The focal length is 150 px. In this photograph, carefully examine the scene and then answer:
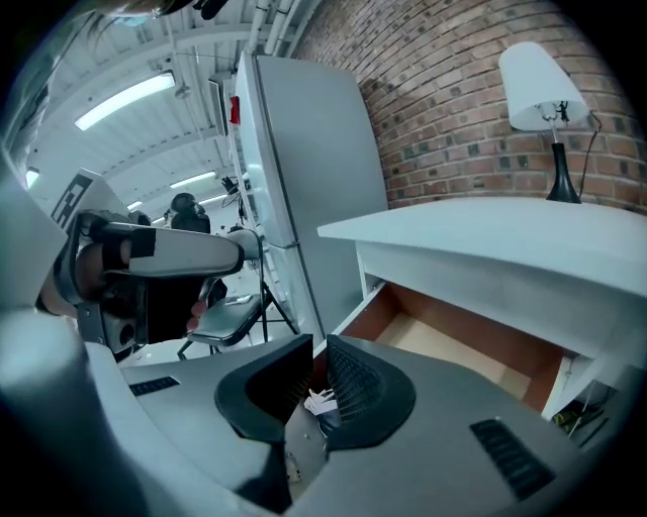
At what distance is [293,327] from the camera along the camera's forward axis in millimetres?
962

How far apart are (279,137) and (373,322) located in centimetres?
59.2

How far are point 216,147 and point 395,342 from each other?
13.567ft

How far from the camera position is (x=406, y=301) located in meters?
0.256

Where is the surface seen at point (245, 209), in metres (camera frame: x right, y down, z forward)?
(-0.524, -0.348, 0.967)

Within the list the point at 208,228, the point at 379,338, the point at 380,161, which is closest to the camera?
the point at 379,338

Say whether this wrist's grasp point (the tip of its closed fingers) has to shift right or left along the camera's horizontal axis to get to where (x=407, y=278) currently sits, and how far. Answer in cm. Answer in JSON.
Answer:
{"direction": "right", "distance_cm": 11.4}

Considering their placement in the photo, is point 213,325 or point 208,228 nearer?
point 213,325

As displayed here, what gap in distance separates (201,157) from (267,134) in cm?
380.8

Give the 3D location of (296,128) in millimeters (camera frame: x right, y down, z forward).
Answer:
(-83, -456, 431)

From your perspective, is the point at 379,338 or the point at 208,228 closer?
the point at 379,338

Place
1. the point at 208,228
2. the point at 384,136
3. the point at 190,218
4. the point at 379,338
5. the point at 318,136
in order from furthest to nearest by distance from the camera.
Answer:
the point at 208,228 → the point at 190,218 → the point at 384,136 → the point at 318,136 → the point at 379,338

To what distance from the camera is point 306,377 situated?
0.093 m

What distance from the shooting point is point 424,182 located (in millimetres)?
532

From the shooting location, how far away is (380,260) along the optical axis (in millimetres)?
206

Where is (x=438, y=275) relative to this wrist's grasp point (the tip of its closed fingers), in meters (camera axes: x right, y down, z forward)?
(0.125, -0.037, 0.024)

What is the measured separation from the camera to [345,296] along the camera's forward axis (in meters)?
0.642

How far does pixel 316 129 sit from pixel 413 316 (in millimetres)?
655

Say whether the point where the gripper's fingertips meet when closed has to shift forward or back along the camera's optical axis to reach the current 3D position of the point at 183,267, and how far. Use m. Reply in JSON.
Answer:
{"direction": "back", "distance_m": 0.030}

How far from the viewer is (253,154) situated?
0.492 m

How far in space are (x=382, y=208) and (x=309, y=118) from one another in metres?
0.484

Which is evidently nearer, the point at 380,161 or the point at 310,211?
the point at 310,211

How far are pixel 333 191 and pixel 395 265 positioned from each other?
441 millimetres

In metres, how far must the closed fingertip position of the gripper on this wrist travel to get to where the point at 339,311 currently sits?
0.570

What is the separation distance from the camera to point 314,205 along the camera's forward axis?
512 mm

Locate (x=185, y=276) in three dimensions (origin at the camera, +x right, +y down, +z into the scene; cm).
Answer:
(-8.7, 1.1, 7.9)

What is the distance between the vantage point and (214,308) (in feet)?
2.469
